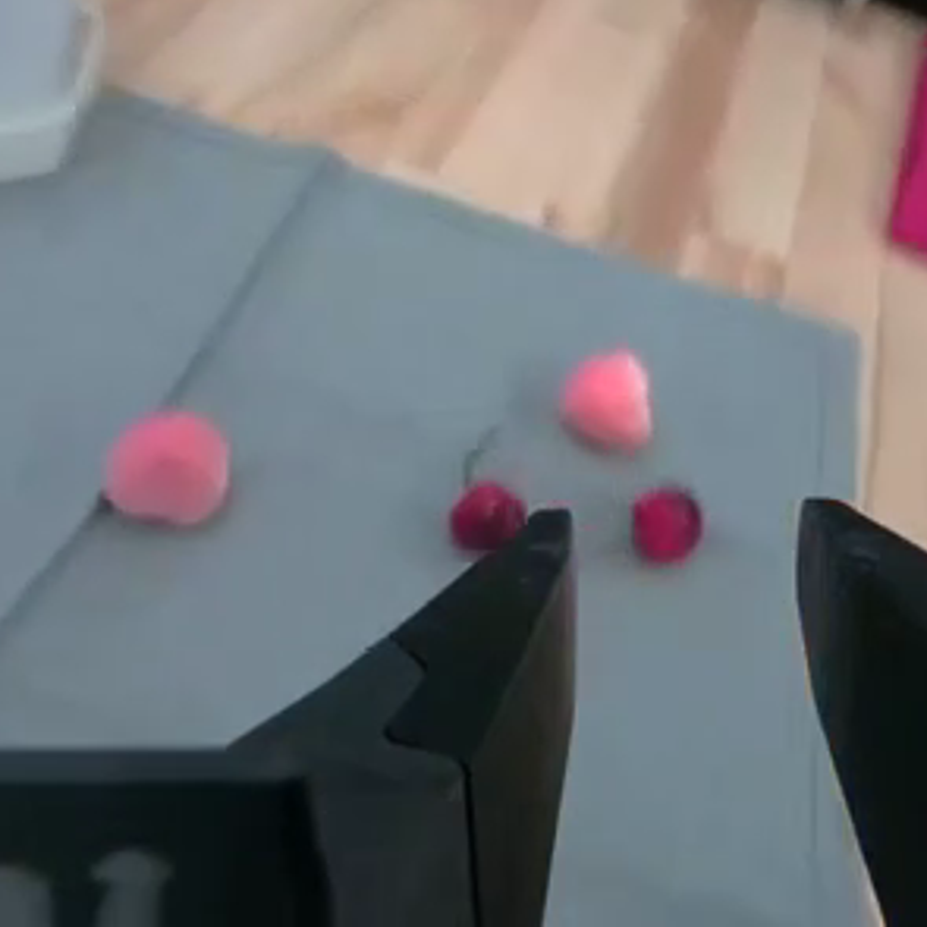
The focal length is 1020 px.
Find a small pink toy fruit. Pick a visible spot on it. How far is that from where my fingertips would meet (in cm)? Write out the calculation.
Where the fingertips would meet: at (682, 550), depth ≈ 11.0 cm
Small pink toy fruit: at (171, 454), depth ≈ 27.5 cm
Forward = object depth - fingertip depth = 27.5 - 11.0 = 16.5 cm
Right of the fingertips ≈ -12.3 cm
Down from the fingertips ≈ 0.3 cm
Total distance = √(forward² + right² + down²) = √(16.5² + (-12.3)² + 0.3²) = 20.6 cm
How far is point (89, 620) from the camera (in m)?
0.26
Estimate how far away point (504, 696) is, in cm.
6.5
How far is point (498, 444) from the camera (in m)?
0.34
